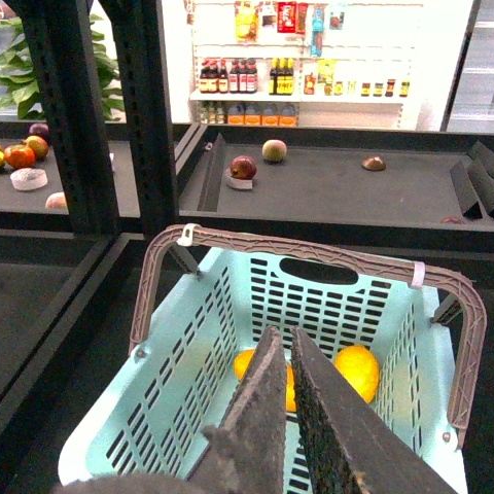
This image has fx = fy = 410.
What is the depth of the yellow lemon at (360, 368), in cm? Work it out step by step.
Physical size ≈ 6.3 cm
Opposite edges: (343, 349), (377, 386)
Size in pixels = √((377 − 343)² + (386 − 349)²) = 50 px
Distance = focal length × physical size ÷ size in pixels = 410 × 6.3 ÷ 50 = 51.7 cm
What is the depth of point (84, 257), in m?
0.771
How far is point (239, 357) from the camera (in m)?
0.587
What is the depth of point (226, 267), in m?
0.560
